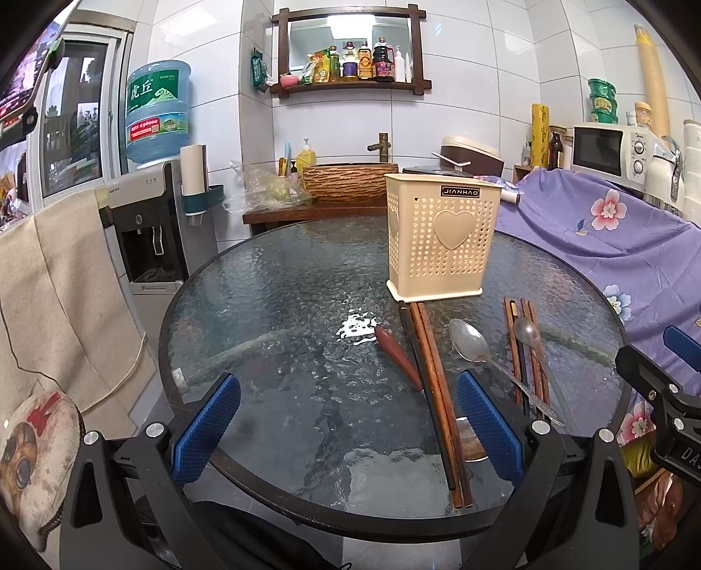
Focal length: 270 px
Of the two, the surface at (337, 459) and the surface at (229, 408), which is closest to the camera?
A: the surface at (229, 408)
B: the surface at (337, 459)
A

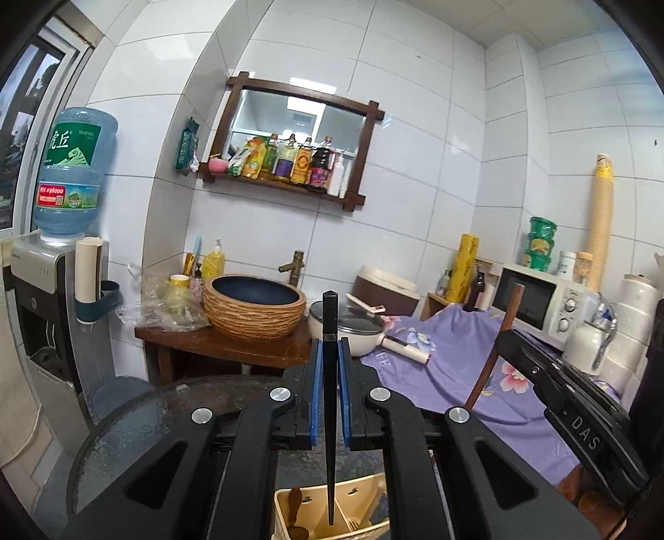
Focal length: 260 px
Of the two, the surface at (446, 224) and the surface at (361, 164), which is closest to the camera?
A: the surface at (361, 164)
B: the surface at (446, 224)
A

